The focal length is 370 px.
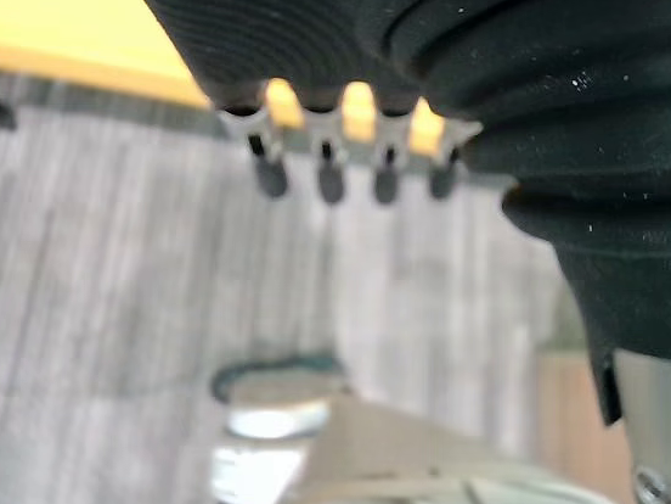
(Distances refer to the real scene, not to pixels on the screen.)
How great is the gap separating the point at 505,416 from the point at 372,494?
1.772 ft

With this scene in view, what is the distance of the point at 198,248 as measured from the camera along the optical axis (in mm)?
533

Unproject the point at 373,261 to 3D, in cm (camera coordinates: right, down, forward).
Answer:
(6.2, 1.5, 58.1)

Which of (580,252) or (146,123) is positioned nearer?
(580,252)

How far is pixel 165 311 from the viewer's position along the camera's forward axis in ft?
1.674

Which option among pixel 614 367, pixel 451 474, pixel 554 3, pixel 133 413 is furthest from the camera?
pixel 133 413

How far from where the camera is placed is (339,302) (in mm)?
558

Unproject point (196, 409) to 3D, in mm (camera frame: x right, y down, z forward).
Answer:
(-188, 214, 492)

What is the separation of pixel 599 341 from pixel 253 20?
10.0 cm

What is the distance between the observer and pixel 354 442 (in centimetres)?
16.8

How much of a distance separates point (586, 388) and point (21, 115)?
2.833 feet

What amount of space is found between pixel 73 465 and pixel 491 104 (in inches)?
23.78

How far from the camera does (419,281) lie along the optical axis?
0.590 m

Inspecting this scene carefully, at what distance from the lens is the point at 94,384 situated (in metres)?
0.478

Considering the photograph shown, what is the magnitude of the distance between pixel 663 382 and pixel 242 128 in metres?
0.141

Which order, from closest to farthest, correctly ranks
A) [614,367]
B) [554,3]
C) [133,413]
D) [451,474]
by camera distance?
[554,3] < [614,367] < [451,474] < [133,413]

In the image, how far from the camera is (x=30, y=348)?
474mm

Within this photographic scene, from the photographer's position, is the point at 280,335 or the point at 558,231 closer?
the point at 558,231

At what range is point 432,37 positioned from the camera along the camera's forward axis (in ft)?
0.207

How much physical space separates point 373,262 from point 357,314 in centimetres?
8.7

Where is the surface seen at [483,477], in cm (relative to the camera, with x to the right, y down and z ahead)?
(5.5, 8.4, 13.1)

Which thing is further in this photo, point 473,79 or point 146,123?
point 146,123

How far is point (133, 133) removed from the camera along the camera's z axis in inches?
21.57
